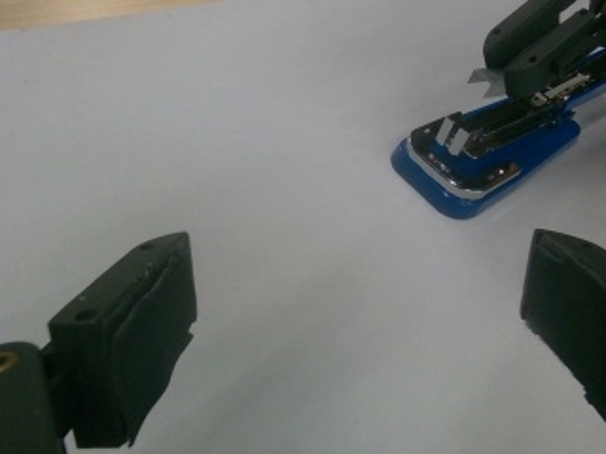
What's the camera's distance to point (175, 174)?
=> About 20.8 cm
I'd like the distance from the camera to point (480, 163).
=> About 21.5 cm
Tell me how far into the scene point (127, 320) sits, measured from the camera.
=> About 6.8 cm
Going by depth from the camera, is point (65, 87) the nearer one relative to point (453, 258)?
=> No
